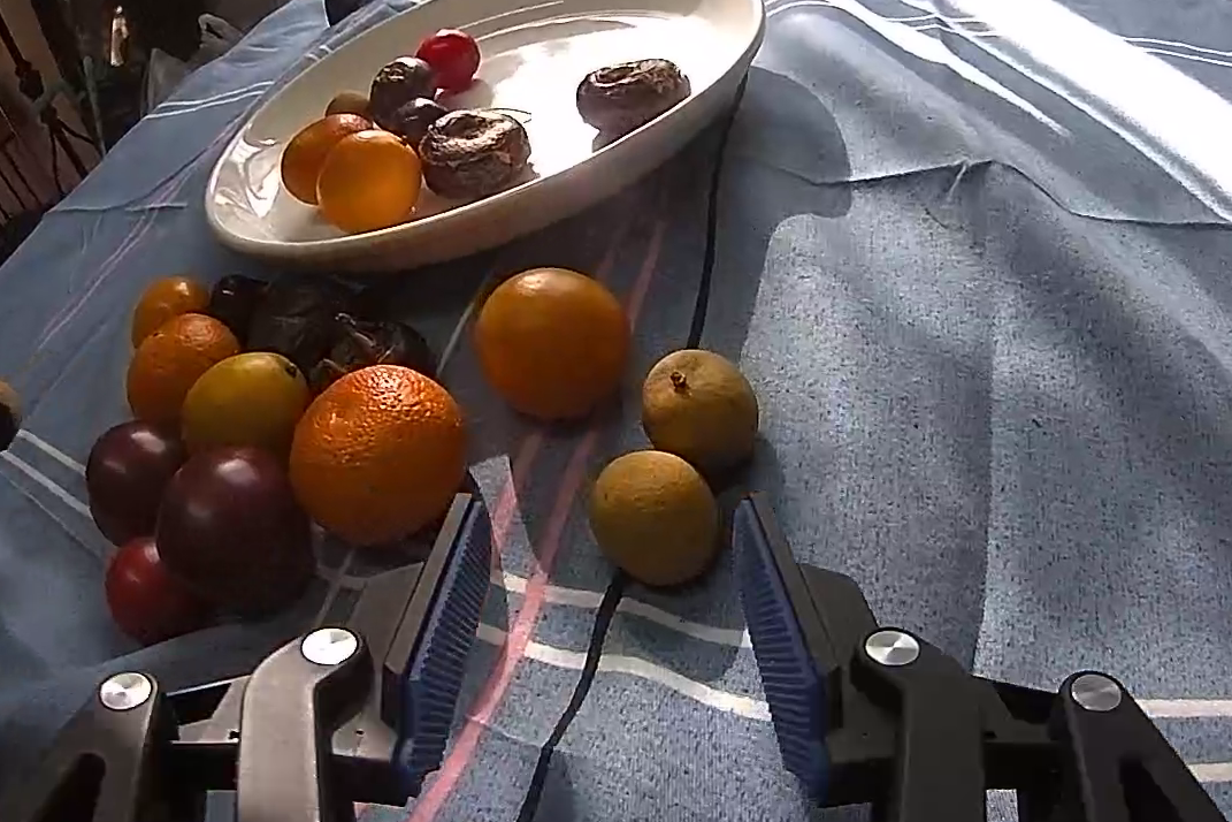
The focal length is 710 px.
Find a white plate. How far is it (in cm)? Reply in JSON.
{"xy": [549, 25], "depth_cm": 35.5}
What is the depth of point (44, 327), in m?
0.313
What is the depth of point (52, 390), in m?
0.264
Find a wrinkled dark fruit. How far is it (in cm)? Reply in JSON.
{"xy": [619, 98], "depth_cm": 24.6}
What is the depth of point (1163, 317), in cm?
14.2
